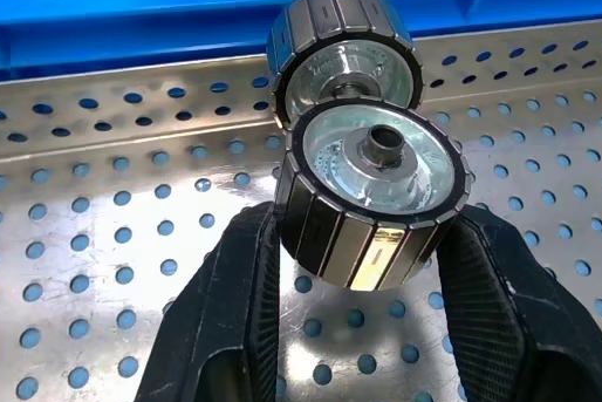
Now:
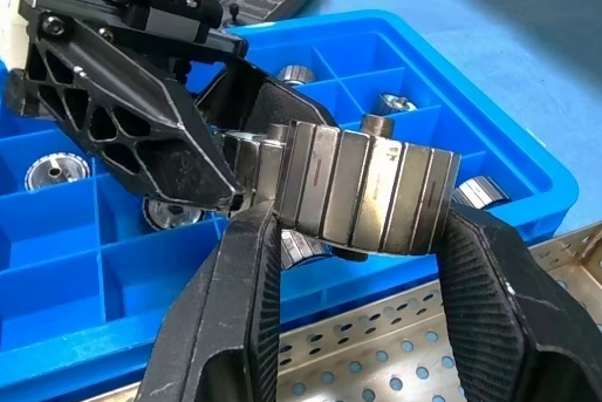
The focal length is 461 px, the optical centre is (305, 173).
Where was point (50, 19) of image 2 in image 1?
out of view
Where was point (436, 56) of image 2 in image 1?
out of view
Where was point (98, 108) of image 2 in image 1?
out of view
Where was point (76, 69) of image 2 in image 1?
out of view
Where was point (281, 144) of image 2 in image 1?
moved
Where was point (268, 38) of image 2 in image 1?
out of view
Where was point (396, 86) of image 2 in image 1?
out of view
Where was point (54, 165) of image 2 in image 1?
out of view
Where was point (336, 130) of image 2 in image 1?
moved
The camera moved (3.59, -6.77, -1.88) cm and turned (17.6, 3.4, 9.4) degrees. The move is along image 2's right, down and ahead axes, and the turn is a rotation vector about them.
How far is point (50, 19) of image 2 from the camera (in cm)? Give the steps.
Same point in image 1: out of view, so can't triangulate
Depth ≈ 11.6 cm
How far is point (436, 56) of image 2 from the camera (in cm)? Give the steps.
Same point in image 1: out of view, so can't triangulate
Depth ≈ 31.4 cm
